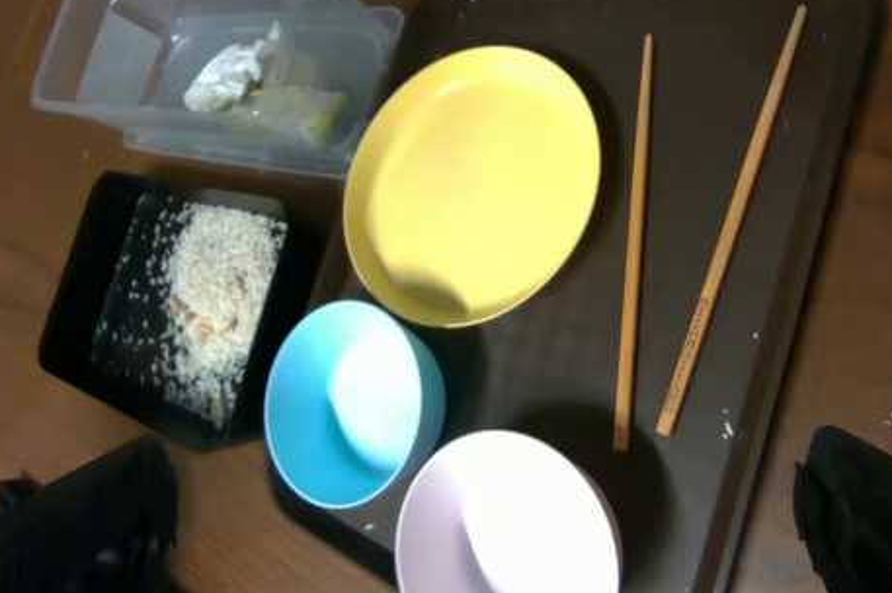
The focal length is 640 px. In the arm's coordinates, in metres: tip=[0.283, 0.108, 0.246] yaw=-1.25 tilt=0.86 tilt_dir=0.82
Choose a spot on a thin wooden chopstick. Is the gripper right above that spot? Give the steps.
Thin wooden chopstick: pixel (670, 412)
Spot straight below the gripper: (731, 462)
Gap right in the image ≈ -0.027 m
Gap up in the image ≈ 0.024 m
Image right, in the arm's axes = (cos(yaw), sin(yaw)) = (cos(-1.25), sin(-1.25)) = (0.315, -0.949)
Image up, in the arm's axes = (-sin(yaw), cos(yaw)) = (0.949, 0.315)
Move = gap right · image right + gap up · image up = -0.027 · (0.315, -0.949) + 0.024 · (0.949, 0.315) = (0.014, 0.033) m
New position = tip + move = (0.283, 0.108) + (0.014, 0.033) = (0.297, 0.141) m
Distance to move = √(0.014² + 0.033²) = 0.036 m
Lined up (within 0.02 m)? 0.036 ≥ 0.02, so no
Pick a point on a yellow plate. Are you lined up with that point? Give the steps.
Yellow plate: pixel (475, 164)
Spot straight below the gripper: (731, 462)
Gap right in the image ≈ -0.139 m
Gap up in the image ≈ 0.184 m
Image right, in the arm's axes = (cos(yaw), sin(yaw)) = (cos(-1.25), sin(-1.25)) = (0.315, -0.949)
Image up, in the arm's axes = (-sin(yaw), cos(yaw)) = (0.949, 0.315)
Move = gap right · image right + gap up · image up = -0.139 · (0.315, -0.949) + 0.184 · (0.949, 0.315) = (0.131, 0.190) m
New position = tip + move = (0.283, 0.108) + (0.131, 0.190) = (0.414, 0.298) m
Distance to move = √(0.131² + 0.190²) = 0.231 m
Lined up (within 0.02 m)? 0.231 ≥ 0.02, so no
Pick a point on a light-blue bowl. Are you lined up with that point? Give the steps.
Light-blue bowl: pixel (354, 393)
Spot straight below the gripper: (731, 462)
Gap right in the image ≈ -0.232 m
Gap up in the image ≈ 0.041 m
Image right, in the arm's axes = (cos(yaw), sin(yaw)) = (cos(-1.25), sin(-1.25)) = (0.315, -0.949)
Image up, in the arm's axes = (-sin(yaw), cos(yaw)) = (0.949, 0.315)
Move = gap right · image right + gap up · image up = -0.232 · (0.315, -0.949) + 0.041 · (0.949, 0.315) = (-0.034, 0.233) m
New position = tip + move = (0.283, 0.108) + (-0.034, 0.233) = (0.249, 0.341) m
Distance to move = √((-0.034)² + 0.233²) = 0.235 m
Lined up (within 0.02 m)? 0.235 ≥ 0.02, so no
